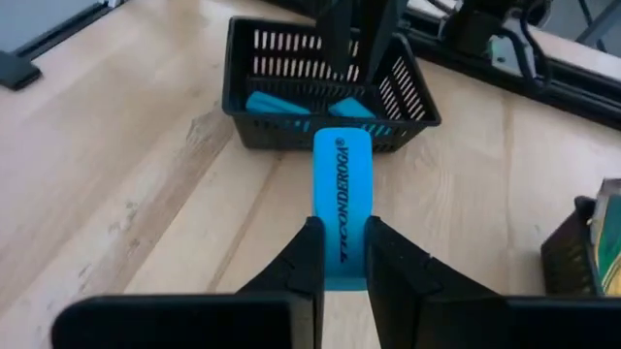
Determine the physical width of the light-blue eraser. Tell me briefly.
In reality, the light-blue eraser is 19mm wide.
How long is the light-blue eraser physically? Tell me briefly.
At its longest, the light-blue eraser measures roughly 56mm.
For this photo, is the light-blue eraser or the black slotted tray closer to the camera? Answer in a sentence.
Comparing the light-blue eraser and the black slotted tray, the smaller distance from the camera belongs to the light-blue eraser.
